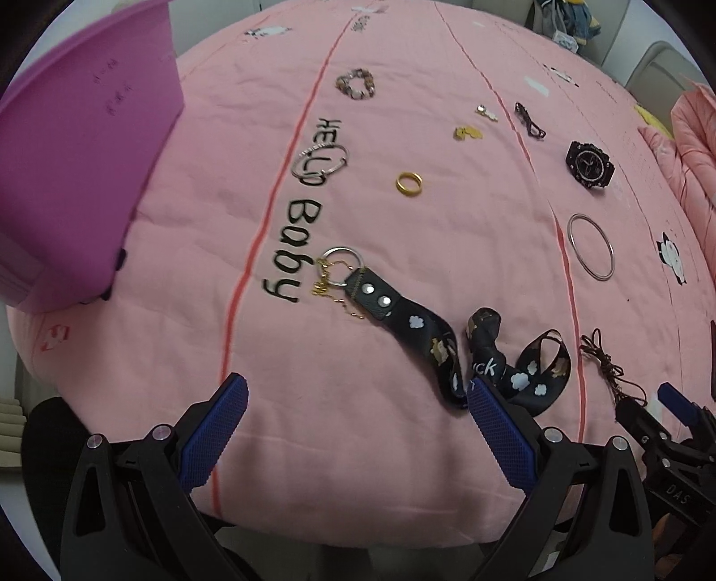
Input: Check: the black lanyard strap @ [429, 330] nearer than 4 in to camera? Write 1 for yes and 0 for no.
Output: 0
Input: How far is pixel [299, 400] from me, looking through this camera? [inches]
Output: approximately 5.6 in
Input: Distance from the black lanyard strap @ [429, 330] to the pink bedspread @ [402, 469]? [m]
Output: approximately 0.081 m
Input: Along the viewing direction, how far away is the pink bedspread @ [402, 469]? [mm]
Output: approximately 131 mm
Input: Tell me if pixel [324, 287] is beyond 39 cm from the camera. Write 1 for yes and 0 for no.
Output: 0
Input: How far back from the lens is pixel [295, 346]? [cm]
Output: approximately 15.3 cm
